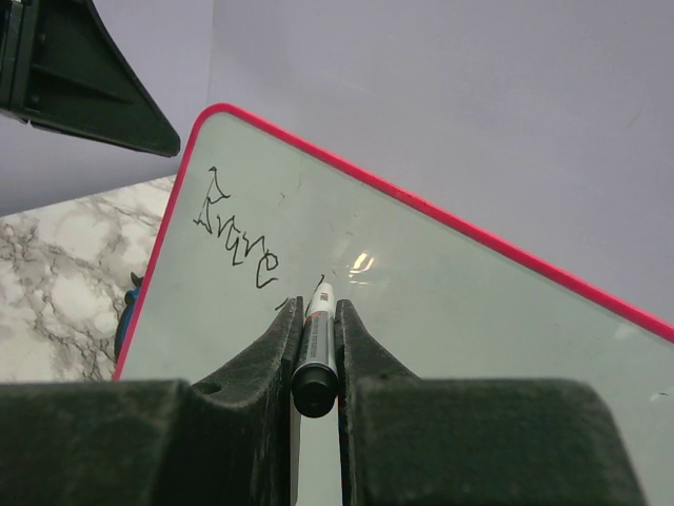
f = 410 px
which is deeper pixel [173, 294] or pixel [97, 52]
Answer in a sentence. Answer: Pixel [173, 294] is further.
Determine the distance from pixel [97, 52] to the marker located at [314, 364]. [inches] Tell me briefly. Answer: Roughly 8.3 inches.
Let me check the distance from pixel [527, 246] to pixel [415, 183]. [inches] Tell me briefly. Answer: 7.1 inches
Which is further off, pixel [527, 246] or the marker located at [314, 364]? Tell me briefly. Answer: Pixel [527, 246], I'd say.
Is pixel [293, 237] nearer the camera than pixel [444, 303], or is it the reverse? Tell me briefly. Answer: Pixel [444, 303], it seems.
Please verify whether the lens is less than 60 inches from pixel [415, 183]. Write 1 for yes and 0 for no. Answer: 1
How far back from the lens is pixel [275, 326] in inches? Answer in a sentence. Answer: It's about 4.6 inches away.
